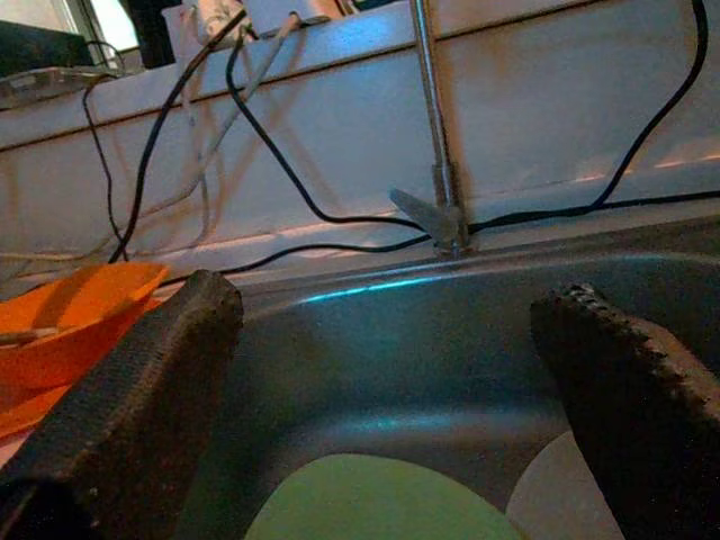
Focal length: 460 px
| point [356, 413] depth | 452 millimeters |
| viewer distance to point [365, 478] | 403 millimeters |
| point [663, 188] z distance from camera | 422 millimeters |
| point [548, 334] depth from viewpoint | 94 millimeters |
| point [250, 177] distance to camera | 496 millimeters |
